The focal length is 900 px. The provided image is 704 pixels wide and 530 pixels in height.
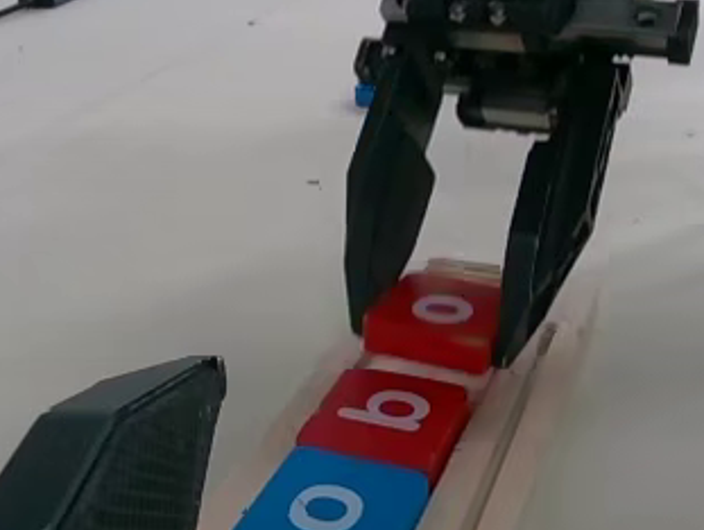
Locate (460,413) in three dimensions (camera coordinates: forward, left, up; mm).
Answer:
(210, -26, -36)

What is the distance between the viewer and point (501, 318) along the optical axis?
21.5 centimetres

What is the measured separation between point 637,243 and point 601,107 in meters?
0.11

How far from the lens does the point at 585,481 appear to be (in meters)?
0.20

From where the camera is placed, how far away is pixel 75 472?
70 mm

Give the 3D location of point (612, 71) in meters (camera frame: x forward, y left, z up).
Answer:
(0.214, -0.063, 0.047)

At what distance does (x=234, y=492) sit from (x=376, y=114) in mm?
99

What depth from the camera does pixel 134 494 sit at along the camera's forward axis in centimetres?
7.7

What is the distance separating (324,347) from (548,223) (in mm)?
83

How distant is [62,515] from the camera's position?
2.62 inches

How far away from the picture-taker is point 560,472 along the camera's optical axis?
8.20 inches

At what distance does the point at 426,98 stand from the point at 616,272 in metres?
0.10

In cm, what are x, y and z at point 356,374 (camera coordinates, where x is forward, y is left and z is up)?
(22.3, -0.2, -2.8)

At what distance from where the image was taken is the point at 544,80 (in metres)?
0.22

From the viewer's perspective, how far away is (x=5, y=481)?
7.1 cm

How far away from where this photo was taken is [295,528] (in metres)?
0.18

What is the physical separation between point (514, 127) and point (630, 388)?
77 millimetres
